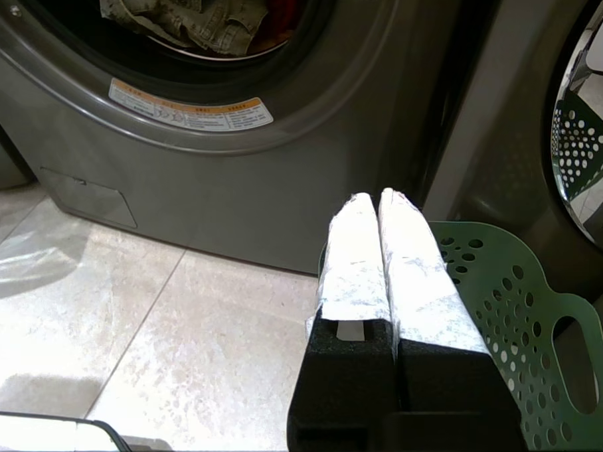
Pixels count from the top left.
(1) closest to cam between pixel (384,24) and pixel (369,168)?
Solution: Pixel (384,24)
(2) How far back from the lens is the green laundry basket at pixel (513,295)? No need to be exact. Don't use digits.
Solution: Five hundred seventy millimetres
(3) Estimate the distance that separates the green laundry basket at pixel (513,295) and pixel (212,275). No need to be exact. Don't use digits.
Solution: Five hundred sixty-five millimetres
